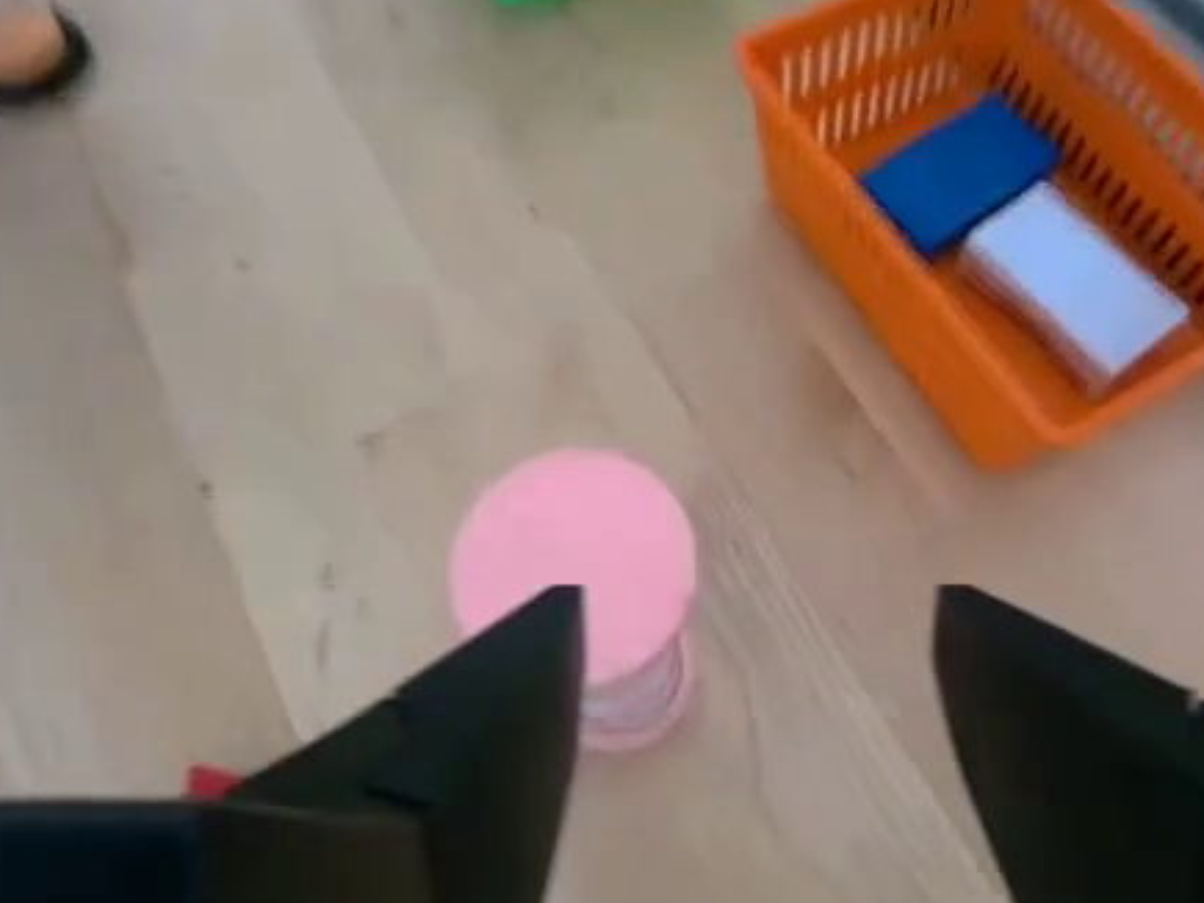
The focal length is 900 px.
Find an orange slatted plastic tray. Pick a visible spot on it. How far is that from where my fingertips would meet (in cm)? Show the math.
Where the fingertips would meet: at (762, 618), depth ≈ 10.9 cm
Orange slatted plastic tray: at (873, 65), depth ≈ 28.9 cm
Forward = object depth - fingertip depth = 28.9 - 10.9 = 18.0 cm
Right of the fingertips ≈ 5.4 cm
Down from the fingertips ≈ -14.8 cm
Distance = √(forward² + right² + down²) = √(18.0² + 5.4² + (-14.8)²) = 23.9 cm
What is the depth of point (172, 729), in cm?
24.0
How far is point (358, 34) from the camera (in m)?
0.34
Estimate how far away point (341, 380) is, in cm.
28.2
